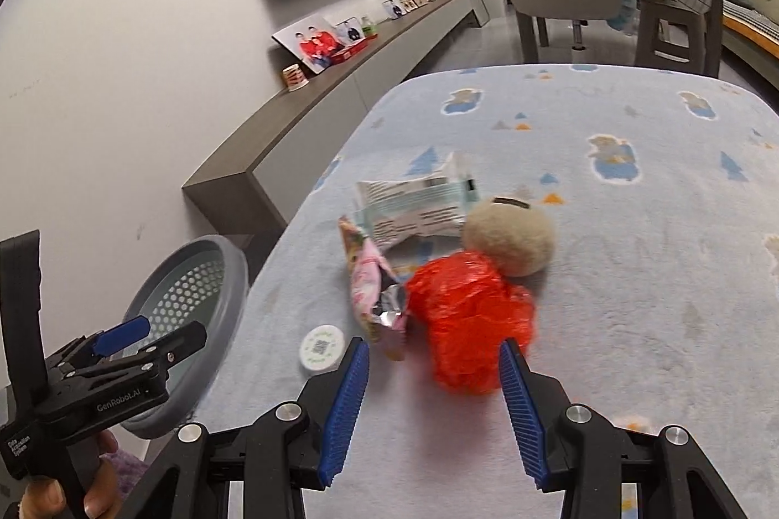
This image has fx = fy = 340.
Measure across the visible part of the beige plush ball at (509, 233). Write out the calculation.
Real size ≈ 6.1 cm
Opposite edges: (472, 208), (550, 262)
Size in pixels = sqrt((550 - 472)^2 + (262 - 208)^2) = 95 px
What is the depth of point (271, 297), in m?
0.29
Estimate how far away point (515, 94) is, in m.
0.43
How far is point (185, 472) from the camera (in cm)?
4.9
